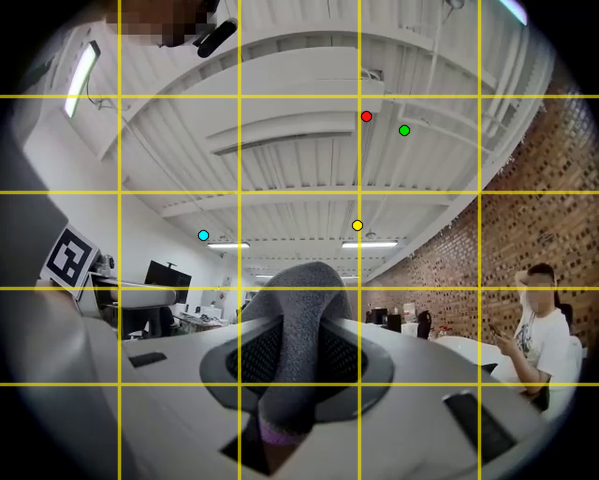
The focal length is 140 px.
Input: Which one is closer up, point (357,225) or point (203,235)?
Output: Point (357,225), it seems.
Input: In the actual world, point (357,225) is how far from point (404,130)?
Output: That's roughly 1.97 meters.
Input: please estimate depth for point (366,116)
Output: That's 1.08 meters.
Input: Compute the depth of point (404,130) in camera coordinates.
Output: Maybe 1.11 meters.
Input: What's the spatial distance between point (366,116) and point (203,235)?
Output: That's roughly 4.40 meters.
